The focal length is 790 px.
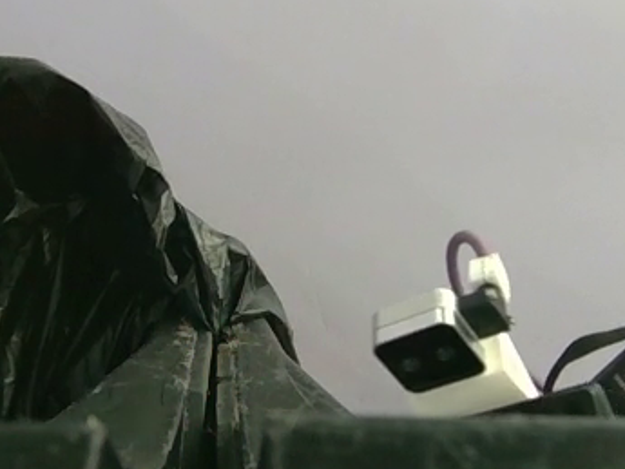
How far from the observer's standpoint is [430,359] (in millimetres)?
370

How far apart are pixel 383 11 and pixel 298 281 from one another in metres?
0.297

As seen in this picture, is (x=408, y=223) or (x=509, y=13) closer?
(x=509, y=13)

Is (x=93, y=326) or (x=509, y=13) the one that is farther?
(x=509, y=13)

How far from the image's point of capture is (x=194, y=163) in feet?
2.739

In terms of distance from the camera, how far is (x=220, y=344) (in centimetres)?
10.9

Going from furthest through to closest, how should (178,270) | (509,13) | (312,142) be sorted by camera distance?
(312,142)
(509,13)
(178,270)

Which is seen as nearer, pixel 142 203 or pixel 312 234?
pixel 142 203

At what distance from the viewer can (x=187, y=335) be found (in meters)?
0.113

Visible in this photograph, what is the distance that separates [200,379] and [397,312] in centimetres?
29.2

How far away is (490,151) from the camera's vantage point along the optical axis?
78.6 centimetres

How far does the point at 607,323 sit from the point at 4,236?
78.3 centimetres

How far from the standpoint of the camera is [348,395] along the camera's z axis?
2.942ft

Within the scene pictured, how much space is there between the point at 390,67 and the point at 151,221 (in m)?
0.680

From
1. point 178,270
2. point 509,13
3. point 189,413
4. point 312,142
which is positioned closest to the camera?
point 189,413

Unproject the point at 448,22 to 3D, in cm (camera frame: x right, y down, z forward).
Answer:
(12.7, -20.1, 75.4)

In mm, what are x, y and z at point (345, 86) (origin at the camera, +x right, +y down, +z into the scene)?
(31, -148, 786)

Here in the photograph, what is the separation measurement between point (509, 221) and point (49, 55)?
1.682ft

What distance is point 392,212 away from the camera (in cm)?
82.0

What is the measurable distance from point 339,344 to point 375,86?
287mm

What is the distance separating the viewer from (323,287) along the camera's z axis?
0.858 meters

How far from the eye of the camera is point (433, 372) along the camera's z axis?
1.230 feet

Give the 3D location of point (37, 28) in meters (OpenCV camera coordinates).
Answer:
(-0.298, -0.223, 0.811)
